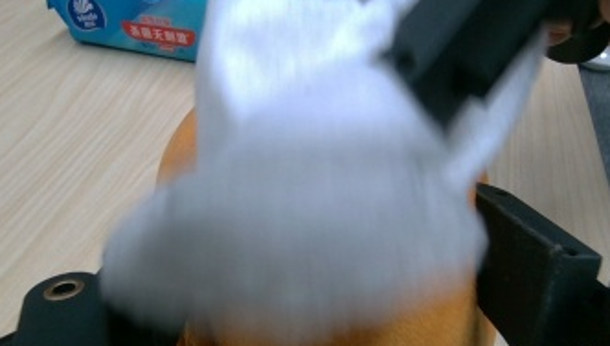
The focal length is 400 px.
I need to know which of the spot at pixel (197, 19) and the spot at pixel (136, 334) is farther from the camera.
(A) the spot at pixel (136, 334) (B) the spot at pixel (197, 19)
B
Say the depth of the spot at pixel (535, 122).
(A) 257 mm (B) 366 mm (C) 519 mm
A
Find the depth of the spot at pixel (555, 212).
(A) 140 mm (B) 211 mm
B
